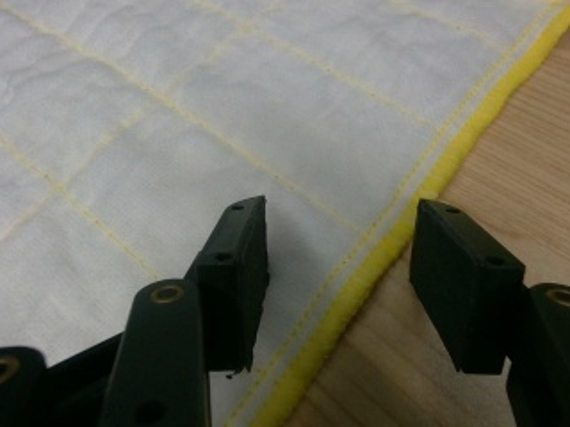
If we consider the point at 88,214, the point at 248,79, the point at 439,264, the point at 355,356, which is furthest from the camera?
the point at 248,79

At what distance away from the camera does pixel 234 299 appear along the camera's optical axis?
0.226ft

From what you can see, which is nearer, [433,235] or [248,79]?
[433,235]

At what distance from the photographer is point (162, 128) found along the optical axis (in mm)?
135

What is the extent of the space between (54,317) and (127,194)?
0.040 meters

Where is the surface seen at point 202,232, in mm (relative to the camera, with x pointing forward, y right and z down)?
(116, -24, 6)

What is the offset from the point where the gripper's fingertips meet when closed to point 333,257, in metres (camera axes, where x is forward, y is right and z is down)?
(0.001, 0.001, 0.006)

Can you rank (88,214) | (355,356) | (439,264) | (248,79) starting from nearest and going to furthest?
1. (439,264)
2. (355,356)
3. (88,214)
4. (248,79)

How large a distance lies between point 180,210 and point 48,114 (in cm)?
6.6

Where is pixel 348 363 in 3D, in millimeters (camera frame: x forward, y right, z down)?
(100, 17, 39)

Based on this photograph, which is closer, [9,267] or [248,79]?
[9,267]

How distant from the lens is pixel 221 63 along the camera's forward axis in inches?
5.81

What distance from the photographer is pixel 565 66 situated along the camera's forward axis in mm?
140

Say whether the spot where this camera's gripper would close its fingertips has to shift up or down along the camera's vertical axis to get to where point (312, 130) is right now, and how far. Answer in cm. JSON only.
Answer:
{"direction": "up", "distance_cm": 3.5}

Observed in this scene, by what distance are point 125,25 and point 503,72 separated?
149 millimetres

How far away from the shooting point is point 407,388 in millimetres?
97

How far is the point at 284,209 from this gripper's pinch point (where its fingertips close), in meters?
0.018

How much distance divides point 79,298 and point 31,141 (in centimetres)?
6.2

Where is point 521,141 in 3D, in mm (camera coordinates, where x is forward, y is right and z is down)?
(127, 80, -24)

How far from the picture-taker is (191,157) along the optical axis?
129mm

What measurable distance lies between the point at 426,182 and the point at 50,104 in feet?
0.442

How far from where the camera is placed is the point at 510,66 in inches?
5.55

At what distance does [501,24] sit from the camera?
15.1cm

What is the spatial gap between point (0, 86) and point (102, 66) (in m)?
0.037

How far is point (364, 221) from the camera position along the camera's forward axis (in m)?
0.117

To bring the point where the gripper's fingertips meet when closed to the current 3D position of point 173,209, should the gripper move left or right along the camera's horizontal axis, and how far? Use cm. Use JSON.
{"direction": "left", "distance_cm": 4.8}

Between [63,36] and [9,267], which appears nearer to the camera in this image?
[9,267]
